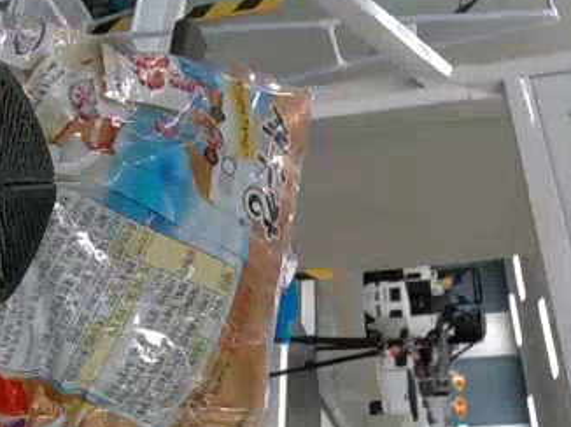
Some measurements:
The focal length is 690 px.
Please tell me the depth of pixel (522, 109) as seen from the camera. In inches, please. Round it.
15in
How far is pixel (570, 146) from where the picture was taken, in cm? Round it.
37cm
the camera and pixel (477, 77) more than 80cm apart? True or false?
false
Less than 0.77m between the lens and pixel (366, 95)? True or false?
true
